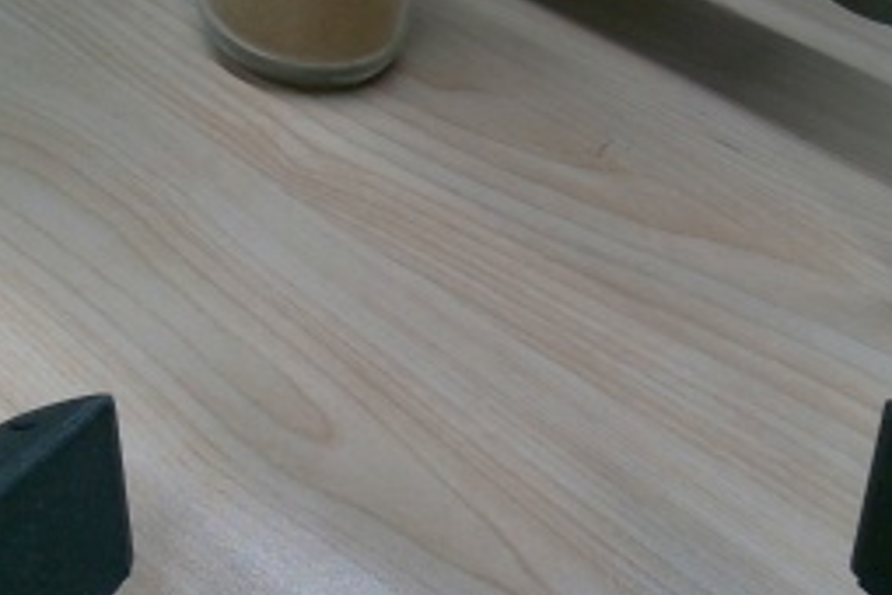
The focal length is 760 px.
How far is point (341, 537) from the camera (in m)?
0.099
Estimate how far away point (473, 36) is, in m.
0.200
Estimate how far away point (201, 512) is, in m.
0.097
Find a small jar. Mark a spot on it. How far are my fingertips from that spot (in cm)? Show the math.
Where the fingertips would meet: pixel (482, 411), depth ≈ 11.2 cm
Small jar: pixel (302, 5), depth ≈ 15.2 cm
Ahead = object depth - fingertip depth = 15.2 - 11.2 = 4.0 cm
Right of the fingertips ≈ -3.3 cm
Down from the fingertips ≈ -7.9 cm
Straight-line distance = √(ahead² + right² + down²) = √(4.0² + (-3.3)² + (-7.9)²) = 9.4 cm
